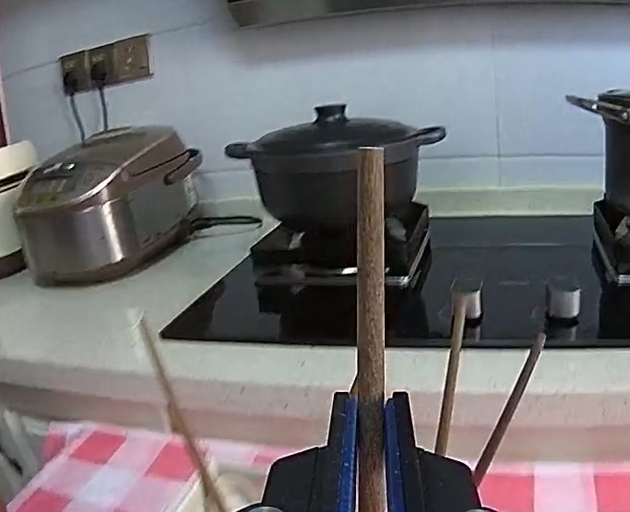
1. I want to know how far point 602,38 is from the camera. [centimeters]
Somewhere near 85 centimeters.
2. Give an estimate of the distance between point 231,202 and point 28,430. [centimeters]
Somewhere around 61 centimeters.
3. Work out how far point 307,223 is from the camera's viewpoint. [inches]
Point 307,223 sits about 29 inches away.
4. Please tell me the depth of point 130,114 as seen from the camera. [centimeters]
117 centimeters, roughly.
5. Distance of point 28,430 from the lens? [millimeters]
Depth: 732 millimeters.
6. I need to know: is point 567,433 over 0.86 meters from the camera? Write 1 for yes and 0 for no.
0
